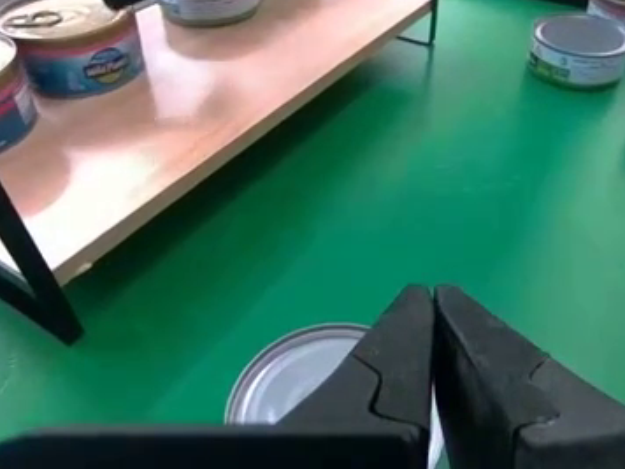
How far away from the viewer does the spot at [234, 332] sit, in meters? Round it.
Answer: roughly 0.29 meters
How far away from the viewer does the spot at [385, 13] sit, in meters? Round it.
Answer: roughly 0.46 meters
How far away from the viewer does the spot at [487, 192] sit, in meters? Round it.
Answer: roughly 0.36 meters
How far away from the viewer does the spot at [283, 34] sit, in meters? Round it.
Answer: roughly 0.44 meters
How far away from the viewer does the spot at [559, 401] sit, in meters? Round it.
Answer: roughly 0.06 meters
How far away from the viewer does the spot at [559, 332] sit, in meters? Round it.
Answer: roughly 0.28 meters
